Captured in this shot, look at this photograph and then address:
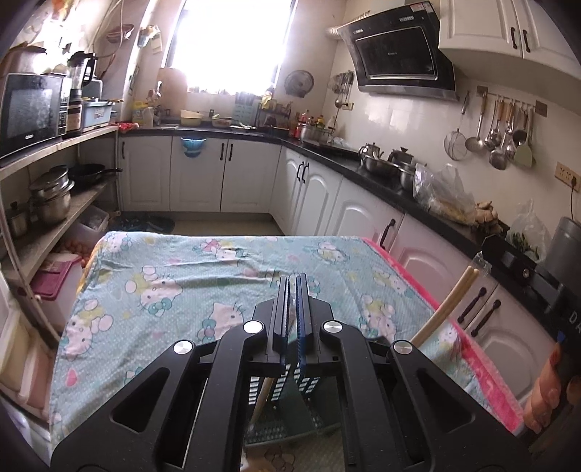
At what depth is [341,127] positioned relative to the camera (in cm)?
185.8

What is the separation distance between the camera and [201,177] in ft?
5.075

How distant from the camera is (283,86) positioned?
187.4cm

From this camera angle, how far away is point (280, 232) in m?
1.763

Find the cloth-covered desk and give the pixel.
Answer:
(174, 276)

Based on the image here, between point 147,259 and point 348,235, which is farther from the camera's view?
point 348,235

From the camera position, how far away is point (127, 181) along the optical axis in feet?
4.310

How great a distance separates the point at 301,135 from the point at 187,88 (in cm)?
117.7

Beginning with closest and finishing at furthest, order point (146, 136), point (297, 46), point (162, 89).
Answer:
point (146, 136), point (162, 89), point (297, 46)

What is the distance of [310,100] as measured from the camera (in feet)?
6.606

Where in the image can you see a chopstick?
(262,396)

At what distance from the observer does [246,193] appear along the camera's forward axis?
1.756 m

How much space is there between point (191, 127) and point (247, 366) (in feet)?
5.677

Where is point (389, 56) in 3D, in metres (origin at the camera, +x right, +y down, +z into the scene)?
(0.647, -1.135, 1.015)

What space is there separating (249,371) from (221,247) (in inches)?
18.83

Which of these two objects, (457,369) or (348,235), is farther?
(348,235)

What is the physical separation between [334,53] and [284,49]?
564mm

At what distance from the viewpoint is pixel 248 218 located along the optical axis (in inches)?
74.06

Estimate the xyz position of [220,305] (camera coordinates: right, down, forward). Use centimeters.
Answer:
(-12.1, 12.9, 36.3)
